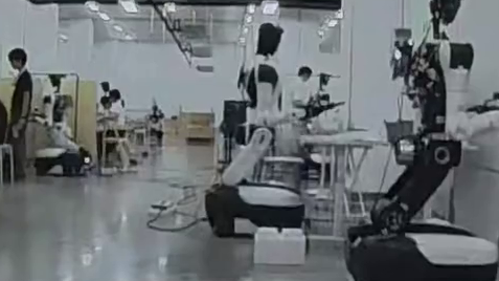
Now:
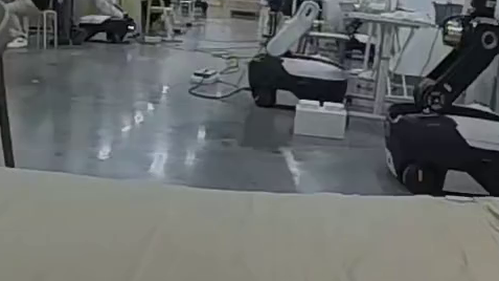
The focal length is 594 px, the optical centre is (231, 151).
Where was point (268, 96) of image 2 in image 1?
[226, 226]
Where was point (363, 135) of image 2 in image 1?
[324, 259]
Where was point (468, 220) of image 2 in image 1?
out of view
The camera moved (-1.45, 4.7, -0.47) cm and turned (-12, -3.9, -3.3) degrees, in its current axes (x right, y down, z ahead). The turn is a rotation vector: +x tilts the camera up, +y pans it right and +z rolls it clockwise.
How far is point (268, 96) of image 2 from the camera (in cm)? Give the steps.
Match in image 1: (226, 226)
Lens distortion: small
Corrected for the turn = (226, 226) rotated by (12, 3.9, 3.3) degrees = (266, 102)
Shift in y = 102 - 96 = 6 px, too small to triangulate
Depth: about 419.5 cm
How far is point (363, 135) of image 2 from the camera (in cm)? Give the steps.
Match in image 1: (324, 259)
Lens distortion: small
Corrected for the turn = (324, 259) rotated by (12, 3.9, 3.3) degrees = (361, 140)
Shift in y = 140 - 135 = 5 px, too small to triangulate
Depth: about 359.6 cm
